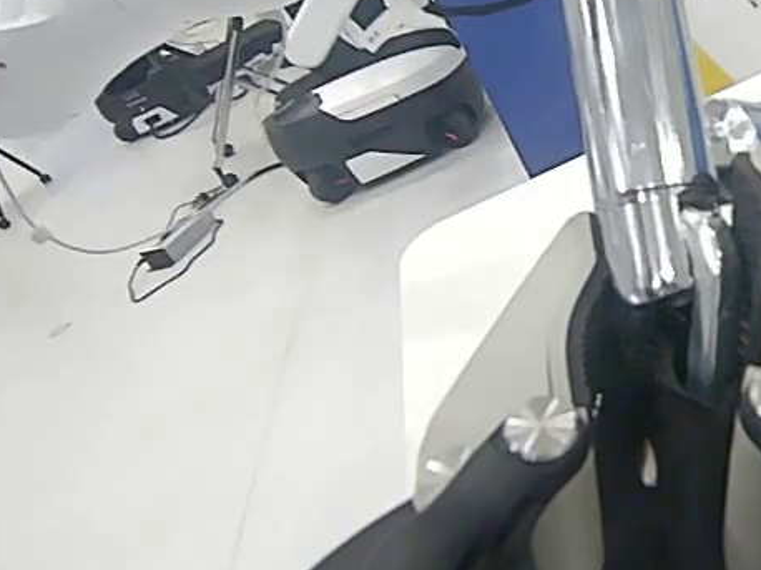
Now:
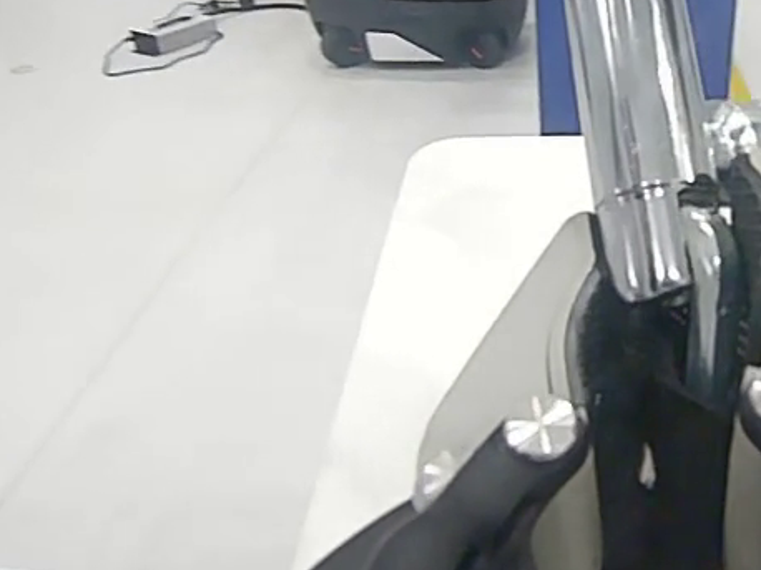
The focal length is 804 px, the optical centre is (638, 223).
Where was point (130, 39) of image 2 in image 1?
[142, 260]
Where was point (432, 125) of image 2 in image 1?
[431, 217]
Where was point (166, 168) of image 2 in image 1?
[220, 358]
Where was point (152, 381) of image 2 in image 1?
[282, 555]
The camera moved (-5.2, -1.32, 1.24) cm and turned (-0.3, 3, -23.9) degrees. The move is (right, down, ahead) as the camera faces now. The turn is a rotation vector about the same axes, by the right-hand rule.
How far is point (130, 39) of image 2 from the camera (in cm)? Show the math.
In image 1: (142, 260)
Lens distortion: too large to triangulate
Depth by eye ≈ 294.0 cm
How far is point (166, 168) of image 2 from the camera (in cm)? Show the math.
In image 1: (220, 358)
Lens distortion: too large to triangulate
Depth by eye ≈ 218.8 cm
